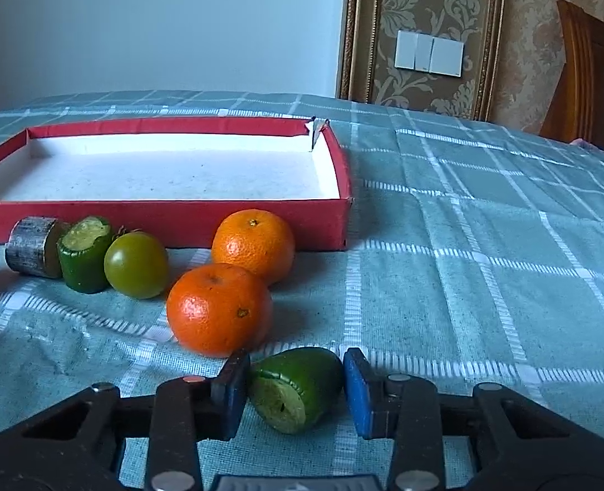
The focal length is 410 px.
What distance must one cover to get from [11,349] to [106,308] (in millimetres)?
56

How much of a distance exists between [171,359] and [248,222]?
80 mm

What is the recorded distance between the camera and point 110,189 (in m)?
0.313

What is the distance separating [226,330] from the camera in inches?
6.38

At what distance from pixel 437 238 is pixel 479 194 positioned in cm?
11.8

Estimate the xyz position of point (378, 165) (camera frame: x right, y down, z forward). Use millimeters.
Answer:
(76, -79, 404)

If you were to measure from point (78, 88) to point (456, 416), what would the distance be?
1036mm

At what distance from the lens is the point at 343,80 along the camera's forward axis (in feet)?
2.844

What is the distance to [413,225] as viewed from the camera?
0.973 ft

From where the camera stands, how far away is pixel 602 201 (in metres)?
0.407

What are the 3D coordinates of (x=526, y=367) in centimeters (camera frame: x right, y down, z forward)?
(11.2, 6.0, 17.9)

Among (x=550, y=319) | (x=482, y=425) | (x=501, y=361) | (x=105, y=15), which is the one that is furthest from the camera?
(x=105, y=15)

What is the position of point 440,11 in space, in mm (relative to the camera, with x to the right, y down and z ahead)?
(320, -543, 817)

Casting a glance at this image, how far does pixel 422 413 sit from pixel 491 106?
3.542 feet

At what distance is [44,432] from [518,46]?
122.2 centimetres

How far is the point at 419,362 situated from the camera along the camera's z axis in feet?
0.591

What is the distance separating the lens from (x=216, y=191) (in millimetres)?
322

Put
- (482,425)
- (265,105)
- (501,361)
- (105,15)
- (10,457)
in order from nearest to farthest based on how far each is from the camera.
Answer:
(10,457), (482,425), (501,361), (265,105), (105,15)

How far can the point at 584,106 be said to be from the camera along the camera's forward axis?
891mm

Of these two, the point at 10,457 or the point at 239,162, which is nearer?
the point at 10,457

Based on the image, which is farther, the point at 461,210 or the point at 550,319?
the point at 461,210

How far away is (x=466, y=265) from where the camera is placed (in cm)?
25.5

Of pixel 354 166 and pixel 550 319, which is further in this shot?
pixel 354 166
